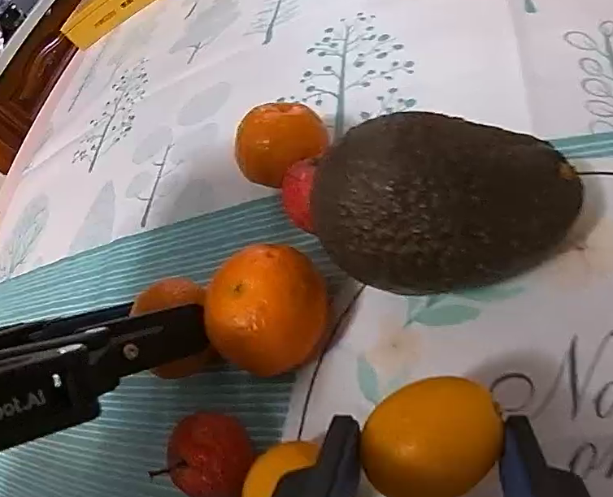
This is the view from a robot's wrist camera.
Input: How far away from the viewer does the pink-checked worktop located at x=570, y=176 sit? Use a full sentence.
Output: I can't spot any pink-checked worktop.
Input: Find any yellow-orange citrus and give the pixel.
Output: x=431, y=452
Input: Looking at this photo, is the surface at x=535, y=133 or the surface at x=482, y=257 farther from where the picture was taken? Use a full sentence.
Output: As for the surface at x=535, y=133 and the surface at x=482, y=257, the farther away is the surface at x=535, y=133.
Input: What's the length of the vector from the surface at x=580, y=170 to the surface at x=47, y=403? Use a full sentence.
Output: In the real scene, the surface at x=580, y=170 and the surface at x=47, y=403 are separated by 185 mm, point to point.
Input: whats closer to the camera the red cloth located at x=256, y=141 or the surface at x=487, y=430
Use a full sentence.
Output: I don't see a red cloth.
